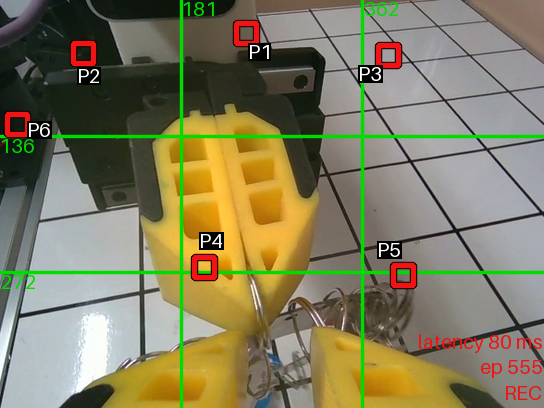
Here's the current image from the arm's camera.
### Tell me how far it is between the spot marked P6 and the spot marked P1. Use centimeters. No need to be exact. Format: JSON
{"estimate_cm": 39}

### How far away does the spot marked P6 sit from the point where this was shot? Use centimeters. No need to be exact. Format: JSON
{"estimate_cm": 41}

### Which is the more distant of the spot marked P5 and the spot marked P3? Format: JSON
{"estimate": "spot marked P3"}

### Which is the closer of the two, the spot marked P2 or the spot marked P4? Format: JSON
{"estimate": "spot marked P4"}

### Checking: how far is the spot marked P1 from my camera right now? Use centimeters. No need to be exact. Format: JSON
{"estimate_cm": 14}

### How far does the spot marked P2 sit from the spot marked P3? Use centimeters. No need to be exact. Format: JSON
{"estimate_cm": 48}

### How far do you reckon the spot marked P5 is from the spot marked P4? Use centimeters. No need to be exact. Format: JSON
{"estimate_cm": 27}

